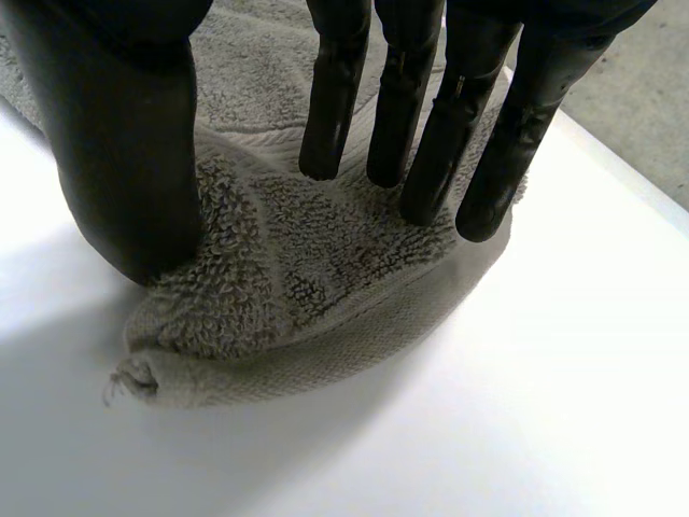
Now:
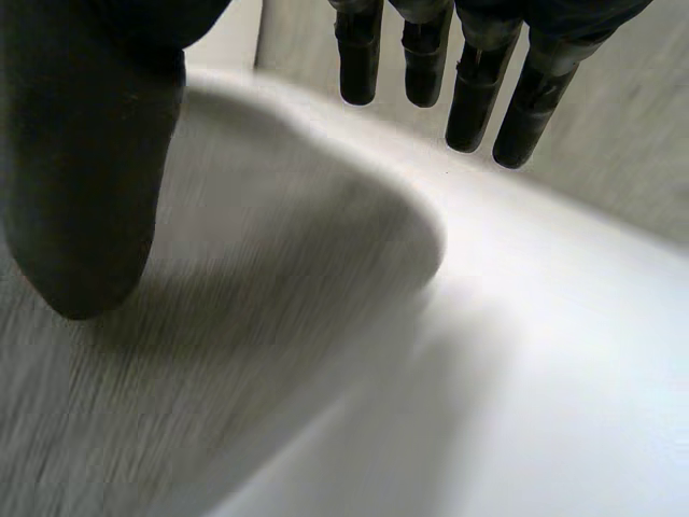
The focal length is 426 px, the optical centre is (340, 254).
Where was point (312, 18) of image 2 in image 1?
out of view
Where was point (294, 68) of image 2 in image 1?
out of view
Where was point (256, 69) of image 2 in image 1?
out of view
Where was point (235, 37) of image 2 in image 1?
out of view
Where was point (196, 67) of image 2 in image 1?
out of view
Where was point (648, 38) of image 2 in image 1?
out of view
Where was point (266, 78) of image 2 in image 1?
out of view
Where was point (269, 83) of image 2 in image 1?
out of view
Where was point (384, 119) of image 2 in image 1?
out of view
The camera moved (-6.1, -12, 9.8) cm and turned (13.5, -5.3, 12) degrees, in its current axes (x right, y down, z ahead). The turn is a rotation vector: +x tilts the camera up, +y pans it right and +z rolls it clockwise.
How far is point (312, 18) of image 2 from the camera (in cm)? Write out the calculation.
In image 1: out of view, so can't triangulate
Depth ~ 77.1 cm
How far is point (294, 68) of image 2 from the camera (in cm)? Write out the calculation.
In image 1: out of view, so can't triangulate
Depth ~ 82.7 cm
